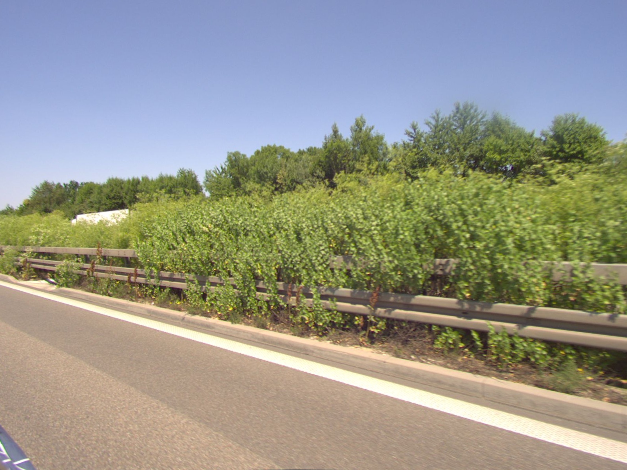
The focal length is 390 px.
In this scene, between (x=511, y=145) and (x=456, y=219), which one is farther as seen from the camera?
(x=511, y=145)

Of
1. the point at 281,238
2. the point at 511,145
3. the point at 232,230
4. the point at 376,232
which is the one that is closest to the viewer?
the point at 376,232

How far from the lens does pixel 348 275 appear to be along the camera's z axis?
523 cm

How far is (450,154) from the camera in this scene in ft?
104

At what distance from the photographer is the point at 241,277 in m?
6.96

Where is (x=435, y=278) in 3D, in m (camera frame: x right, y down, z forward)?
(1.41, 0.49, 4.59)

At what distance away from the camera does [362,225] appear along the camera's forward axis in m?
5.13

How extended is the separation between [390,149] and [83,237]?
1021 centimetres

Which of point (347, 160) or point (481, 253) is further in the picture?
point (347, 160)

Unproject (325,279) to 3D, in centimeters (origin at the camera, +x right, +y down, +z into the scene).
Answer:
(16, 58, 536)

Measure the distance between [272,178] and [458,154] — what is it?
20.5 metres

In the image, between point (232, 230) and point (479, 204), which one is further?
point (232, 230)

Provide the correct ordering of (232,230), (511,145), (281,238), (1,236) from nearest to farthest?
(281,238) < (232,230) < (1,236) < (511,145)

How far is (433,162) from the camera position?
118ft

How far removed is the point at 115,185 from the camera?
68109 millimetres

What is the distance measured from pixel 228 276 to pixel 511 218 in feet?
15.0

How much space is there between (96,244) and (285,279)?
306 inches

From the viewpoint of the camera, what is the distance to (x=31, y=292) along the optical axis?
11.2 metres

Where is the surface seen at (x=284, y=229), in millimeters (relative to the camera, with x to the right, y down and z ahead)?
(-466, -91, 6243)

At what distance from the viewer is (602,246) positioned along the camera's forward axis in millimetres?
4314

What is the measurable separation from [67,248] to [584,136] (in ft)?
94.6

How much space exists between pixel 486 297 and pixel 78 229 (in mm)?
14461

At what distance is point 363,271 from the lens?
525cm
